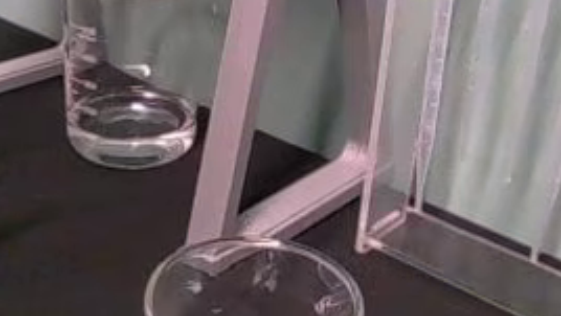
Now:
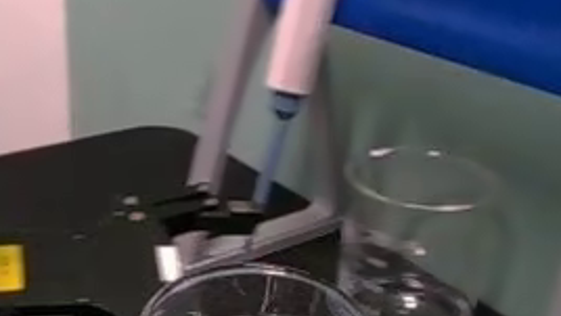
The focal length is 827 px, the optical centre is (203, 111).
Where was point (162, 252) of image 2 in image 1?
out of view
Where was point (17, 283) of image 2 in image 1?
out of view
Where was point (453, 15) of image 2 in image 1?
out of view
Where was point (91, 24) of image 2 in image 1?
out of view
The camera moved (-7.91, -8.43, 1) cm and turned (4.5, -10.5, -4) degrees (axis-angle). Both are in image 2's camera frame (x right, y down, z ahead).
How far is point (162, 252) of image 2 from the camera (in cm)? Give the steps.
In image 1: out of view, so can't triangulate
Depth by eye ≈ 38.0 cm
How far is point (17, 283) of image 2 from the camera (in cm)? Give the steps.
In image 1: out of view, so can't triangulate
Depth by eye ≈ 35.3 cm
